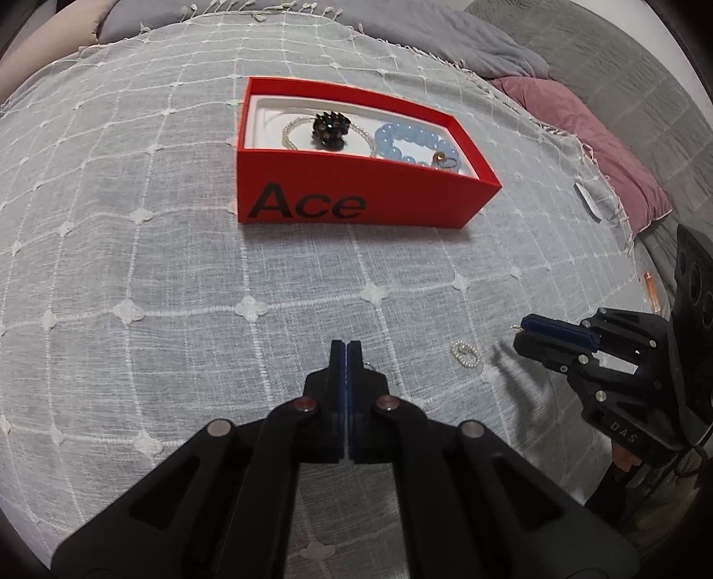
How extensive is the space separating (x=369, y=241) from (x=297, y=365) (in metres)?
0.094

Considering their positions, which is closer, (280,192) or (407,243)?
(280,192)

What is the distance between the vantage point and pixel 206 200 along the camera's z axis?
0.161 m

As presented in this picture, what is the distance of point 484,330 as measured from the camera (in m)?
0.177

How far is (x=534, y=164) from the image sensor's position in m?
0.365

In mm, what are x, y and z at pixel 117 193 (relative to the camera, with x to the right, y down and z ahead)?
(-165, -63, 141)

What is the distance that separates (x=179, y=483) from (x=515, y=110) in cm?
83.2

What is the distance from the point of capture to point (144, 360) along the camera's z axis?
0.357ft

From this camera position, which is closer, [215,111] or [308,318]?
[308,318]

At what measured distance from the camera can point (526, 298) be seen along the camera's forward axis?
0.205m

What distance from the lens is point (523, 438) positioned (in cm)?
14.4

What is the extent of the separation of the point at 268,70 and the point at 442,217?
0.934 ft

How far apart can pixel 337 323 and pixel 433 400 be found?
7.3 cm

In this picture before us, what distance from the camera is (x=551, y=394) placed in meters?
0.168

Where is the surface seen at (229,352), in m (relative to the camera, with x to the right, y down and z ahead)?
(-0.058, 0.036, 0.127)

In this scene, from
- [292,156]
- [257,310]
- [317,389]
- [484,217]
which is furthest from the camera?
[484,217]

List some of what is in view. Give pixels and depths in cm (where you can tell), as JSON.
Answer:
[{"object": "grey bedspread", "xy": [134, 223], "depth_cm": 13.8}, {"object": "pink pillow", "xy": [592, 134]}]

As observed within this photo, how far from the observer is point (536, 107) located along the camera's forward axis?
21.28 inches
